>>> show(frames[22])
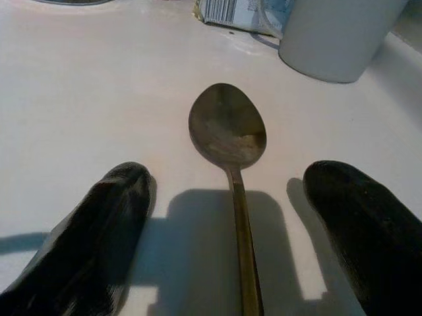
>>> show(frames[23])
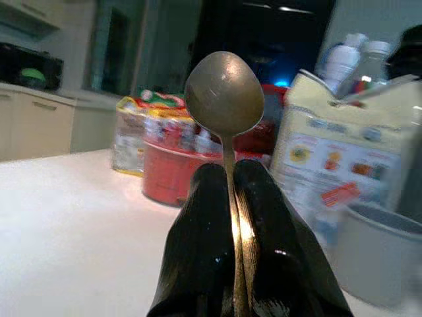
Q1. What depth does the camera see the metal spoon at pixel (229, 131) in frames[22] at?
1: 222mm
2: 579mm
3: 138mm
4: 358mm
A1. 3

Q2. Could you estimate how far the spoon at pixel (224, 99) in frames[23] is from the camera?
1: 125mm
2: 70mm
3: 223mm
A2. 1

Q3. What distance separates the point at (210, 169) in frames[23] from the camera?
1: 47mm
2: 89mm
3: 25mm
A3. 2

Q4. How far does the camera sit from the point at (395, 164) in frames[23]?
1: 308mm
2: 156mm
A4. 1

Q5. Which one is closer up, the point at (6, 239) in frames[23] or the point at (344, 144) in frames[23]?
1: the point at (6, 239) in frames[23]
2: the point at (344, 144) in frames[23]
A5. 1

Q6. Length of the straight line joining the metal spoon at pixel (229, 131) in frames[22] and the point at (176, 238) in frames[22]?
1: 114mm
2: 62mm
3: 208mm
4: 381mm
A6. 2

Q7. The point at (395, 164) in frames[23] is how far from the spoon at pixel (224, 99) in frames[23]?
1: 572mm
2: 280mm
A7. 2

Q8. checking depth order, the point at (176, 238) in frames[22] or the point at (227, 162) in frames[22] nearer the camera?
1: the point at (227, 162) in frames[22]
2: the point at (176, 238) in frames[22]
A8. 2

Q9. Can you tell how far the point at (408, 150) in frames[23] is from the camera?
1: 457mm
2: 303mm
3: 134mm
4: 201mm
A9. 2

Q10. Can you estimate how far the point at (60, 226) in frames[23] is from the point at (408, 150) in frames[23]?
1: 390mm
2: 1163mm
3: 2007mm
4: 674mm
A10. 1

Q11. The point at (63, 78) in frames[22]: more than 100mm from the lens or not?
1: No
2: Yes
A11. 2

